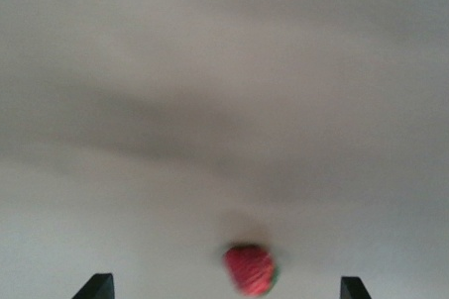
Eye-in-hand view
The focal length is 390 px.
1. Judging by the image, how wide do you think the red strawberry at (250, 264) is, in millimetres?
31mm
